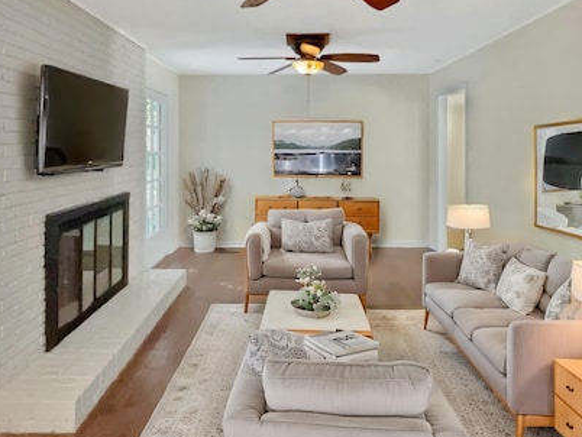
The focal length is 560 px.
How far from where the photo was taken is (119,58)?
529 cm

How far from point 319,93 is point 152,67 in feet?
8.41

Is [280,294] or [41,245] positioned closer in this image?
[41,245]

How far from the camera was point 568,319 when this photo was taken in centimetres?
301

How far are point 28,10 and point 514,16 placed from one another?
3660 mm

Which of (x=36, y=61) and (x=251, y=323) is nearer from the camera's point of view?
(x=36, y=61)

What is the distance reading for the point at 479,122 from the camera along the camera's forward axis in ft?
20.0

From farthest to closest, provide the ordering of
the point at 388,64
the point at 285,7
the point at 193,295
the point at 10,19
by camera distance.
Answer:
the point at 388,64, the point at 193,295, the point at 285,7, the point at 10,19

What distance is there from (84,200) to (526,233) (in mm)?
3717

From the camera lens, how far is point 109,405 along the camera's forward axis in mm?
3304

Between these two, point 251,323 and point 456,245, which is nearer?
point 251,323

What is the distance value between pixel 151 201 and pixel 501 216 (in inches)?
174

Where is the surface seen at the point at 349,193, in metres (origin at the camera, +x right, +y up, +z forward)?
(0.90, 0.38, 8.63)

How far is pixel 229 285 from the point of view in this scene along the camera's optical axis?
6.32m

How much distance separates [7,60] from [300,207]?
211 inches

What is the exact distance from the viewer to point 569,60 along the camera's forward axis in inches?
162

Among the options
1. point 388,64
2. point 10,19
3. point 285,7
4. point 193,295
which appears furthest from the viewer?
point 388,64

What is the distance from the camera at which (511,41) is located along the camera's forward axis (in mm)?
5198

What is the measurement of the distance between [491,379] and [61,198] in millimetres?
3067

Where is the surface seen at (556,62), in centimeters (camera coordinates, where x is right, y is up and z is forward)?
(203, 118, 432)

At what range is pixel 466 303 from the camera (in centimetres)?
398

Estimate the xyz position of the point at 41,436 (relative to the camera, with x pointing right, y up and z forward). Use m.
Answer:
(-1.33, -1.16, 2.94)

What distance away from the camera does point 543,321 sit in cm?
278
